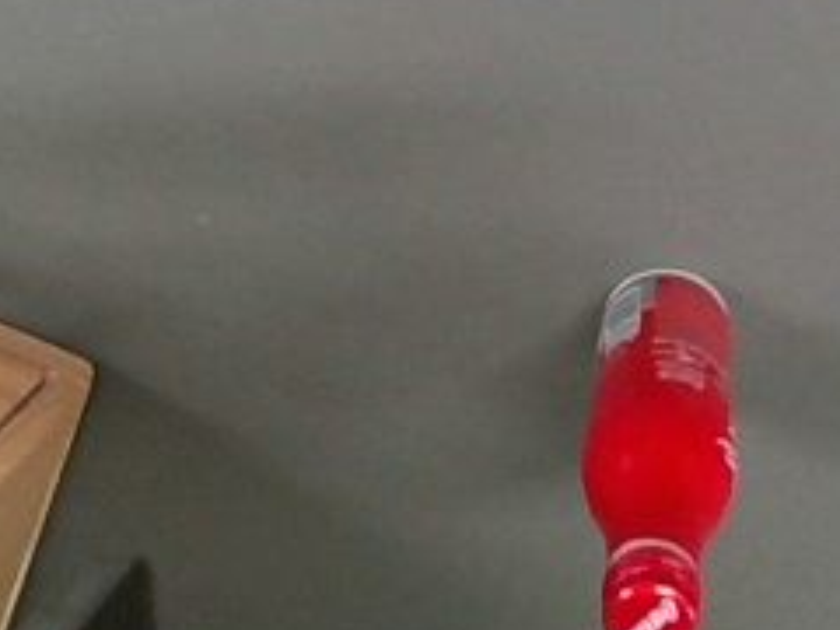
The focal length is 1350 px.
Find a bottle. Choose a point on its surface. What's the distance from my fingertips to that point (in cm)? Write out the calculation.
Where the fingertips would meet: pixel (536, 584), depth ≈ 15.5 cm
Bottle: pixel (663, 442), depth ≈ 42.3 cm
Forward = object depth − fingertip depth = 42.3 − 15.5 = 26.8 cm
Right of the fingertips ≈ 2.3 cm
Down from the fingertips ≈ 4.7 cm
Total distance = √(forward² + right² + down²) = √(26.8² + 2.3² + 4.7²) = 27.3 cm
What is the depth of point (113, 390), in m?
0.56
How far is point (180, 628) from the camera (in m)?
0.59
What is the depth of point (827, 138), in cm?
51.6
